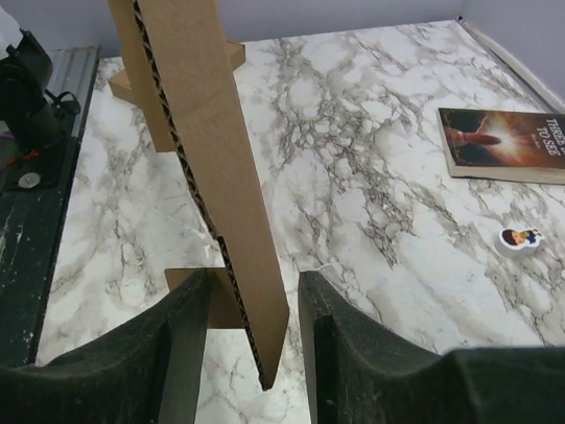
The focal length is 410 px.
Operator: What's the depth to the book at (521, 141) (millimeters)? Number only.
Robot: 575
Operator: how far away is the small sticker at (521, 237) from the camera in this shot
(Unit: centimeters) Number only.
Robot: 46.0
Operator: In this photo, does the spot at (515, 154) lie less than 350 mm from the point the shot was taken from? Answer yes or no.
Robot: no
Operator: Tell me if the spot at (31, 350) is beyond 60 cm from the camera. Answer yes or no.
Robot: no
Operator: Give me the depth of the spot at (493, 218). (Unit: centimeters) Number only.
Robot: 49.9
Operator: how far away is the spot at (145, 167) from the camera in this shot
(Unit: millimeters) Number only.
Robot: 571
